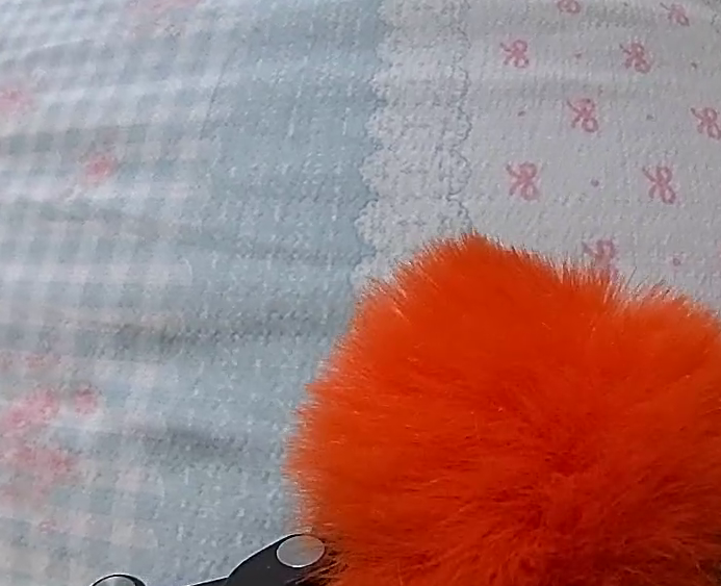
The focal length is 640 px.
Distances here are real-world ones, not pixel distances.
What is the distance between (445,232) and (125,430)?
0.126 m

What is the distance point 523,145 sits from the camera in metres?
0.218

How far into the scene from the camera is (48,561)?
0.615 ft

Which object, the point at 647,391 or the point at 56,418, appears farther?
the point at 56,418

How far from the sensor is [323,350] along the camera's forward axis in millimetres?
201

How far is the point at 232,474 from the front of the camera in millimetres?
189

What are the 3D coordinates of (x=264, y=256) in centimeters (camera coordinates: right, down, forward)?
(-3.3, -1.2, 21.8)

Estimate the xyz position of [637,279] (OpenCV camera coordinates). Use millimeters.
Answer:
(86, -4, 189)

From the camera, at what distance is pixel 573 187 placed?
8.14 inches

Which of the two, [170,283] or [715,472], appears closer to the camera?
[715,472]

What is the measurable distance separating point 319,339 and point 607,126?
0.126 meters

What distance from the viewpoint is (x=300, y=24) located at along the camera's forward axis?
10.37 inches

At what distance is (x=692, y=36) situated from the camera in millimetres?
225

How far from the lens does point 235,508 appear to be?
0.606 ft

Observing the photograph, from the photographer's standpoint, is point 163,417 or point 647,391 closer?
point 647,391

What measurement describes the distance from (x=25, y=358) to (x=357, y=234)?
136 mm

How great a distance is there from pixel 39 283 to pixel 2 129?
0.331ft
